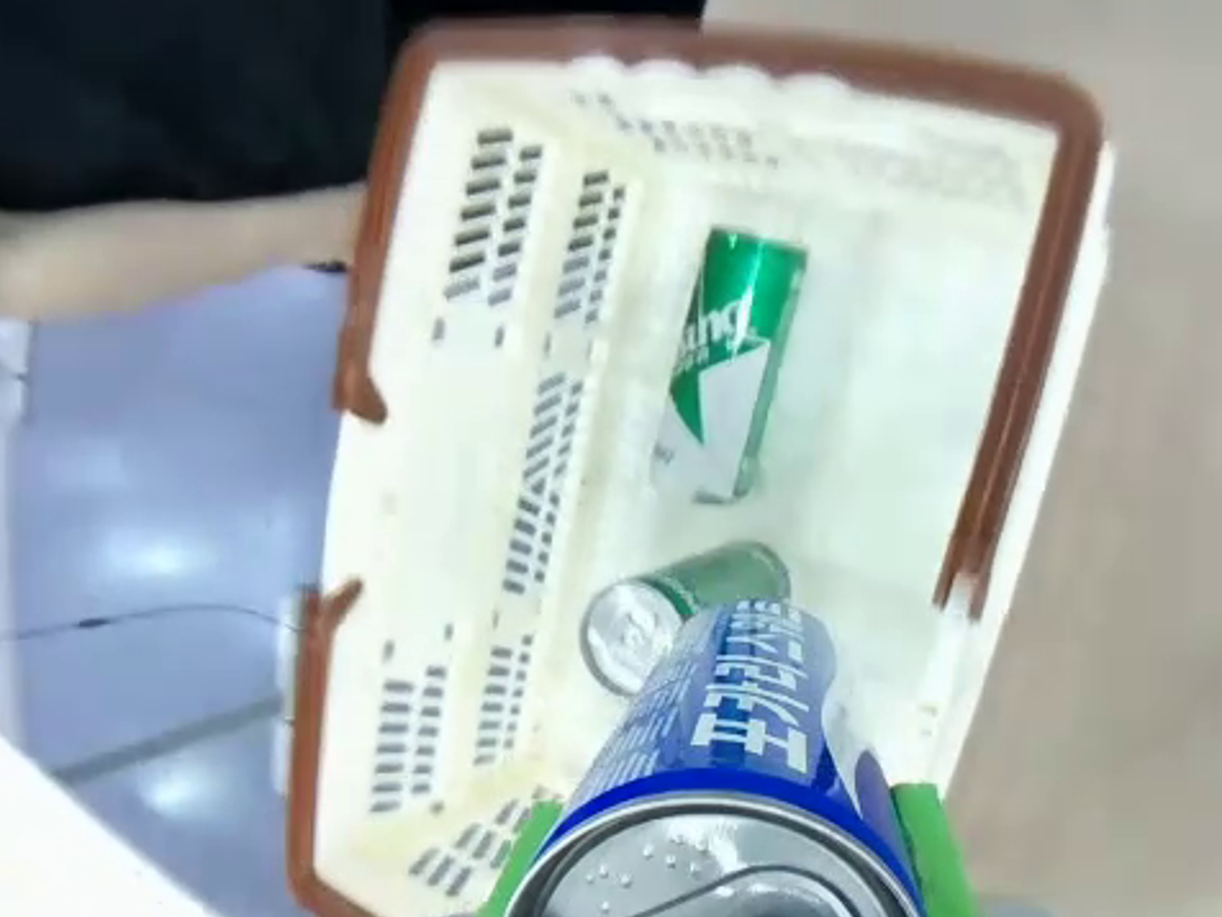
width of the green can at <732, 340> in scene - 5 cm
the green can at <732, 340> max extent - 13 cm
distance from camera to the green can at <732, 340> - 43 cm
